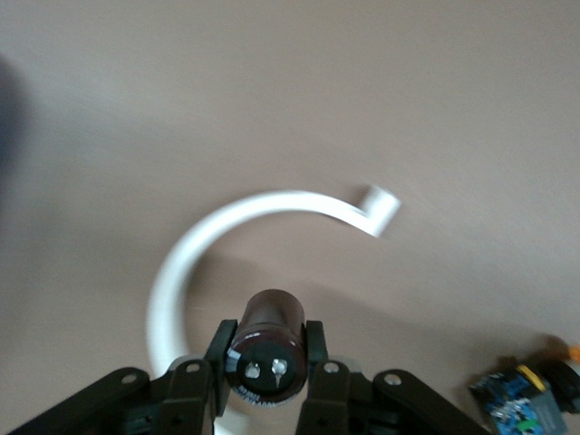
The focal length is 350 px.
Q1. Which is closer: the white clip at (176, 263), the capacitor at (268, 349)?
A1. the capacitor

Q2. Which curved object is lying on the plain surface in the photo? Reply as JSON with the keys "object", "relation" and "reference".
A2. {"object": "curved white clip", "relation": "on", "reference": "plain surface"}

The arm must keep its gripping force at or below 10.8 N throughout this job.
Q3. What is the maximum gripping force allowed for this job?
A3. The maximum gripping force allowed is 10.8 N.

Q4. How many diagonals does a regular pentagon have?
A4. A regular pentagon has five diagonals.

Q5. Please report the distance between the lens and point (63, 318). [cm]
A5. 22.3 centimetres

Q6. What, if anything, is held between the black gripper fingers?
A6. The gripper is holding a dark cylindrical capacitor with two metal terminals on its end.

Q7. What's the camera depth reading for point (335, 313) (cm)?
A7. 22.8 centimetres

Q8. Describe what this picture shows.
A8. A black gripper holds a dark cylindrical capacitor above a plain greyish-beige surface with a curved white clip on it, and a blue circuit board is partly visible at the lower right.

